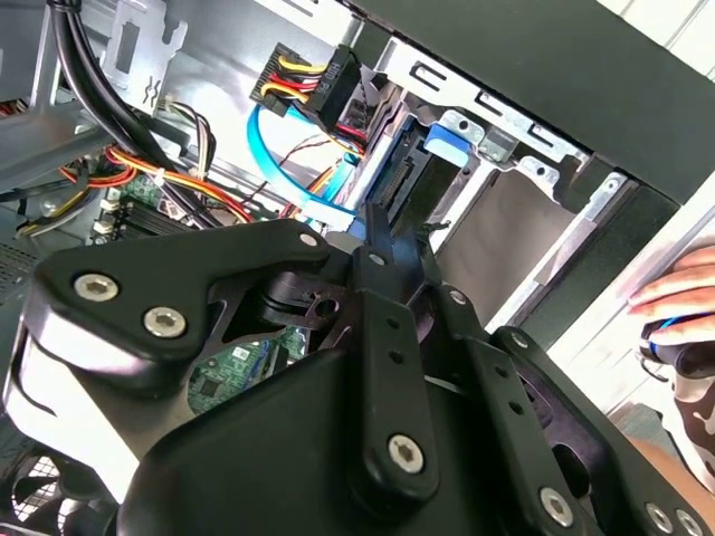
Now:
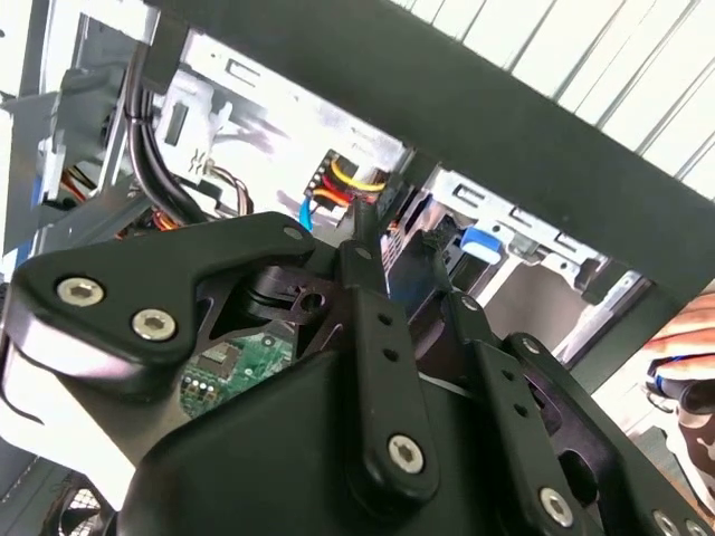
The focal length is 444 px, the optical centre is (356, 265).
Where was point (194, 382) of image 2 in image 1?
hidden
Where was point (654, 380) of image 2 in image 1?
[647, 345]
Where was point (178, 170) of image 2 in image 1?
[131, 100]
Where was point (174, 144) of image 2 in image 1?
[126, 72]
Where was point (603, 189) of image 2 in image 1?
[581, 63]
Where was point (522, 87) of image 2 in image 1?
out of view
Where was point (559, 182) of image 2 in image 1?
[530, 55]
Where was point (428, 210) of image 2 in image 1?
[393, 122]
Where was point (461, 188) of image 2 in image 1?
[420, 66]
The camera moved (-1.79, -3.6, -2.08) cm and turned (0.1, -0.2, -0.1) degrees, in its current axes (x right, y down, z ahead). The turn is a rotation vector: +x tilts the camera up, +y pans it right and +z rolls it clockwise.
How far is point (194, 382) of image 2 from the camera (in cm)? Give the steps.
In image 1: hidden, so can't triangulate
Depth: about 41.3 cm
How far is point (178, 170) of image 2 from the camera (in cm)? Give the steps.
In image 1: (131, 100)
Lens distortion: small
With the camera's turn undone = (131, 100) rotated by (-0.1, 0.2, 0.1) degrees = (133, 101)
Parallax in y = 101 - 170 = -69 px
Pixels from centre = 101 - 265 = -164 px
Depth = (focal length * move down - pixels from centre * move ahead) / parallax = (444 * (-3.6) - (-164) * (-2.08)) / (-69) = (-1598.4 - 341.12) / (-69) = -1939.52 / (-69) = 28.1 cm
